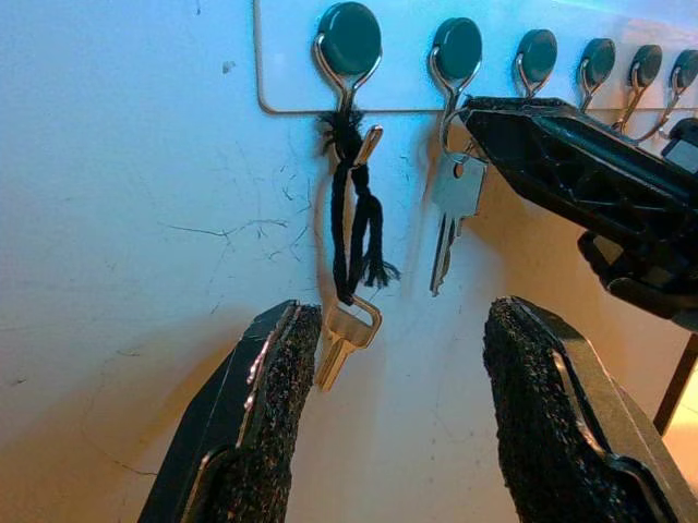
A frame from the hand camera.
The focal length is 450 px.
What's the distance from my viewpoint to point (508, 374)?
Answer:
8.3 cm.
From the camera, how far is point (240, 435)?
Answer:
6.5 cm.
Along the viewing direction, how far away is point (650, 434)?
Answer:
6.4 cm.
